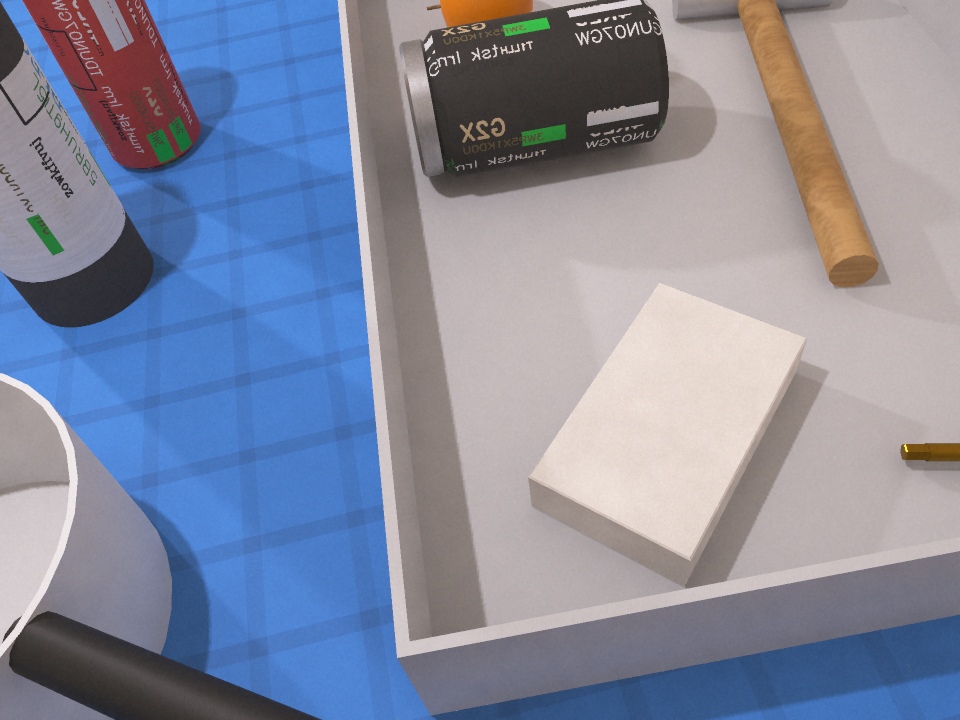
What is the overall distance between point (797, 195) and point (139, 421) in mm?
397

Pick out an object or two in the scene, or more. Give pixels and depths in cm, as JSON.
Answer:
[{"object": "jar", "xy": [537, 86], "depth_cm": 46.6}]

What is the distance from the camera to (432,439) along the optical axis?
0.41 meters

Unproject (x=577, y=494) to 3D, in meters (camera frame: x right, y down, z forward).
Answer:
(0.042, 0.058, 0.356)

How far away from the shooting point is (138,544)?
0.36 metres

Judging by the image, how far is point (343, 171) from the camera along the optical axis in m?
0.55

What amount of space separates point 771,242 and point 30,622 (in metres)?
0.40

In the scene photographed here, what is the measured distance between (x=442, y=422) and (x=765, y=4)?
0.38m

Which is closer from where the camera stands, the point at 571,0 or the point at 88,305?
the point at 88,305

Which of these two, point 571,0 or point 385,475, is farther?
point 571,0

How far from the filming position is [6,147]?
39.8 centimetres

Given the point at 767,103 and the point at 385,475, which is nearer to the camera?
the point at 385,475

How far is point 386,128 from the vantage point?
0.57m

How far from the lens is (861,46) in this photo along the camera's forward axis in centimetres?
57.1

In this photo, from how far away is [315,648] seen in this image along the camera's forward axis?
359mm

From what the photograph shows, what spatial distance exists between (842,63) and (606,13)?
0.645 ft

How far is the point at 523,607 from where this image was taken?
14.08 inches

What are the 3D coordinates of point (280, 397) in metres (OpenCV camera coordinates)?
(-0.107, 0.020, 0.444)
